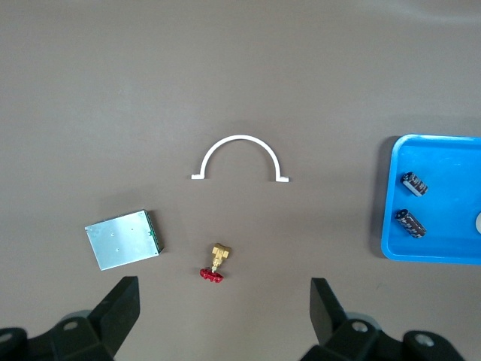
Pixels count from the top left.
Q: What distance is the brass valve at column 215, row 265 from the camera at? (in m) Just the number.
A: 0.61
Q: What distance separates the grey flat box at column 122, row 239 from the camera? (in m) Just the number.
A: 0.60
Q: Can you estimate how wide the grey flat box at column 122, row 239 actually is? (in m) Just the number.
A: 0.14
